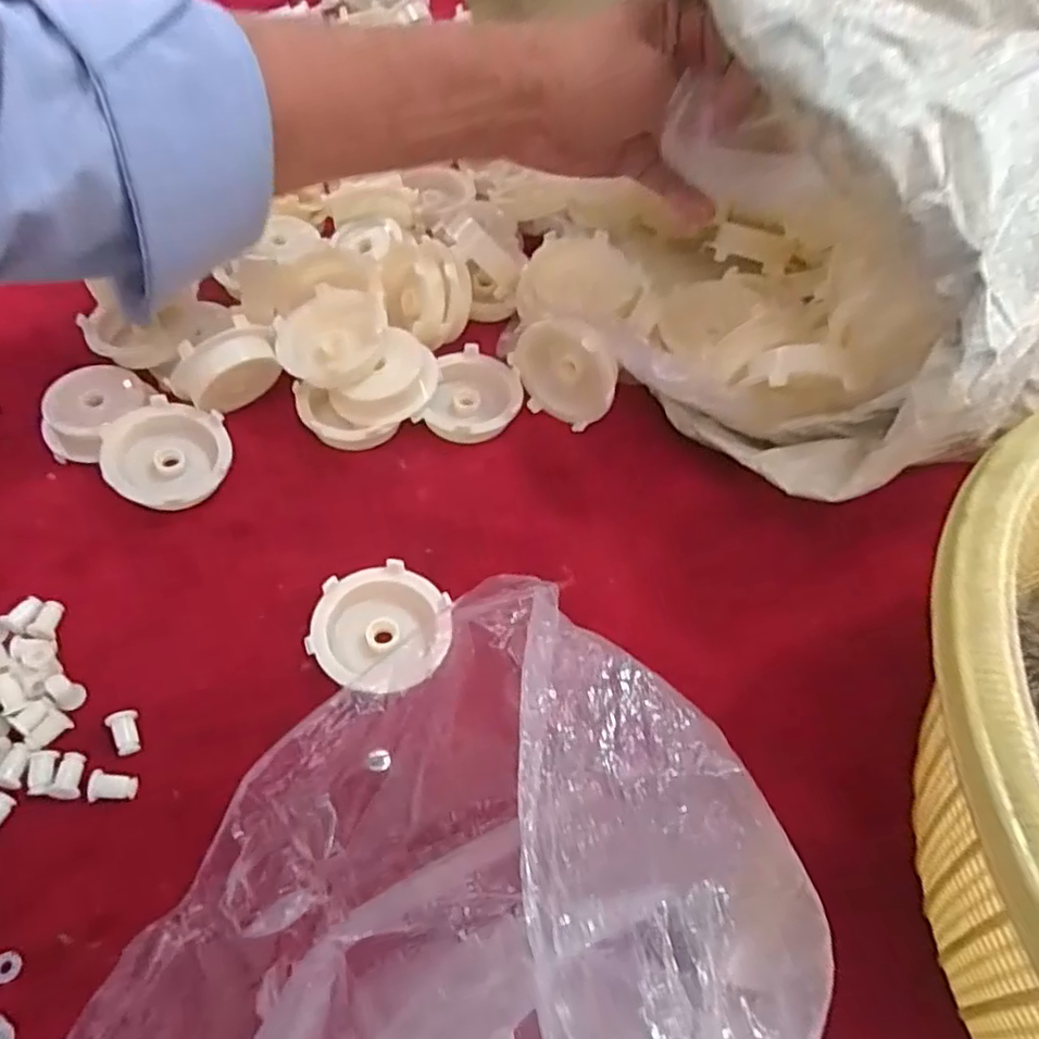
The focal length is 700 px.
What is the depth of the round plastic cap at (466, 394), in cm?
38.0
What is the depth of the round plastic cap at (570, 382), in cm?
36.5
